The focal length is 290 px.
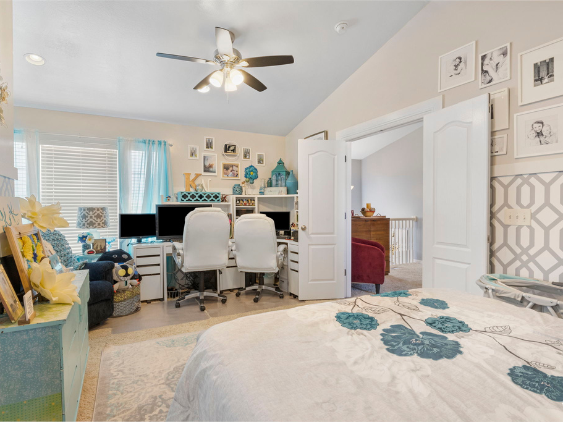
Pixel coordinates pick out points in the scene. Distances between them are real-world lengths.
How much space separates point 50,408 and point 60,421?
6cm

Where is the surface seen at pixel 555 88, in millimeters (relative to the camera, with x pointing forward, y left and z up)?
(1917, -1766, 793)

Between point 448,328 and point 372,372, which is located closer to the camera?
point 372,372

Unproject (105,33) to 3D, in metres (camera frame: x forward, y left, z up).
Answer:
(2.55, 1.58, 1.59)

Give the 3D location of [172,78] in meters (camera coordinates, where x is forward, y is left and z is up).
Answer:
(3.29, 1.26, 1.53)

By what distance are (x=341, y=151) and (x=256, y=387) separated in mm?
3363

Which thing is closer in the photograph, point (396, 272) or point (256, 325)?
point (256, 325)

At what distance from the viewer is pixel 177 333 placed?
8.54 feet

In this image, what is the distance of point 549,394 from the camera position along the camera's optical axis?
0.66 meters

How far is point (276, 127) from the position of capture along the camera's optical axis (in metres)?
4.81

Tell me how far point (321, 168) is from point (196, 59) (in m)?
1.90

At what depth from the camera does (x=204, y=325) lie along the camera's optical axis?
2801 millimetres

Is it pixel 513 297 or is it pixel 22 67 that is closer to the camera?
pixel 513 297

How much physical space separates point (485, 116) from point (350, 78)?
1.91 m

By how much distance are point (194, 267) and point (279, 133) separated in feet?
9.20

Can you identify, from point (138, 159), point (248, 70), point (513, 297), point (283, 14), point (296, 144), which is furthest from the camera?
point (296, 144)

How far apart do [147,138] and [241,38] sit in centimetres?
215

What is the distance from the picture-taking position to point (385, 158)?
7012 mm

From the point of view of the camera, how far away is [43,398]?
1033 millimetres

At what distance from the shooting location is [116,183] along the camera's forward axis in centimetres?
402

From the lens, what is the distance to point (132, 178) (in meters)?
4.03

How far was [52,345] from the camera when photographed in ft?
3.42

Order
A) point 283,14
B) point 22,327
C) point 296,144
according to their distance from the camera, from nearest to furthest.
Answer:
point 22,327 → point 283,14 → point 296,144
